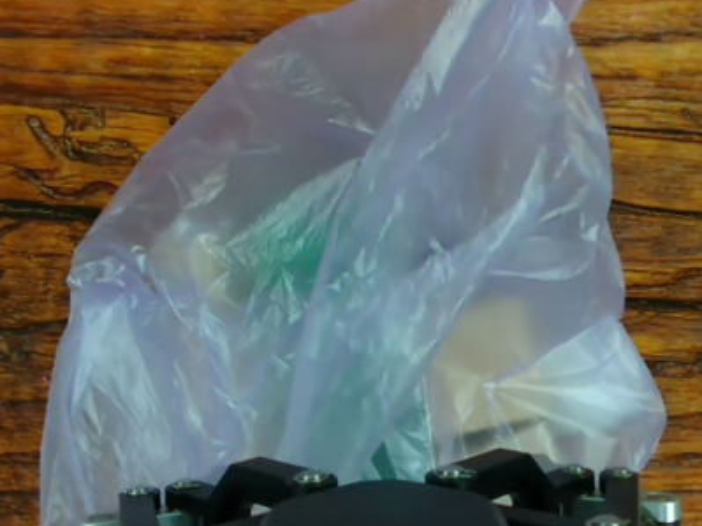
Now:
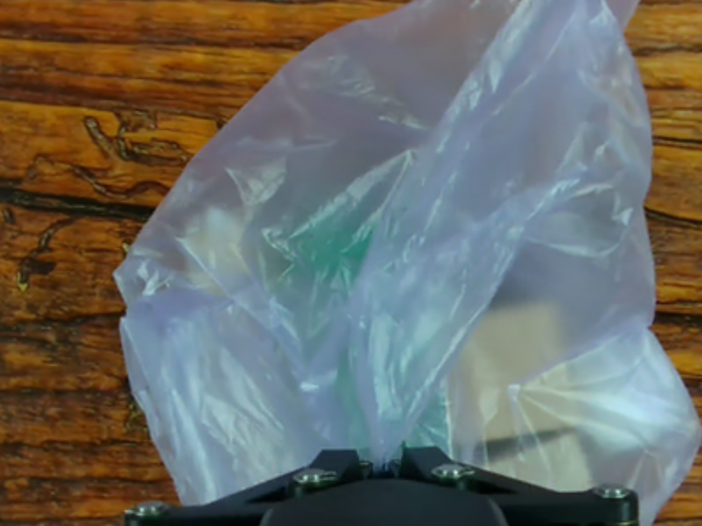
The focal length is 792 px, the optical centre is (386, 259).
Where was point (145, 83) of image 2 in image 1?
[90, 79]
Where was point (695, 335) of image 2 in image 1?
[651, 318]
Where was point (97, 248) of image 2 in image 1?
[47, 253]
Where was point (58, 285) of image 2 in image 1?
[8, 293]
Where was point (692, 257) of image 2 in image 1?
[646, 243]
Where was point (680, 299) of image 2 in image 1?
[635, 284]
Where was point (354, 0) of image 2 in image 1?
out of view
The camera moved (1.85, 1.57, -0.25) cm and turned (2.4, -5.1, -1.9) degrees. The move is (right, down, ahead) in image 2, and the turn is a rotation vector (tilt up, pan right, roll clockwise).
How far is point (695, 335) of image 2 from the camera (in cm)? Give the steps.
Match in image 1: (651, 318)
Lens distortion: small
Corrected for the turn = (651, 318) rotated by (-2.4, 5.1, 1.9) degrees = (731, 364)
Shift in x = 731 - 695 = 36 px
Pixels from centre = 731 - 386 = 345 px
Depth = (focal length × move right - pixels from centre × move ahead) / shift = (792 × 1.85 - 345 × (-0.25)) / 36 = (1465.2 - (-86.25)) / 36 = 1551.45 / 36 = 43.1 cm
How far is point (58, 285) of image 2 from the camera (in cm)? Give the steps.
Match in image 1: (8, 293)
Lens distortion: small
Corrected for the turn = (8, 293) rotated by (-2.4, 5.1, 1.9) degrees = (89, 313)
Shift in x = 89 - 58 = 31 px
Pixels from centre = 89 - 386 = -297 px
Depth = (focal length × move right - pixels from centre × move ahead) / shift = (792 × 1.85 - (-297) × (-0.25)) / 31 = (1465.2 - 74.25) / 31 = 1390.95 / 31 = 44.9 cm
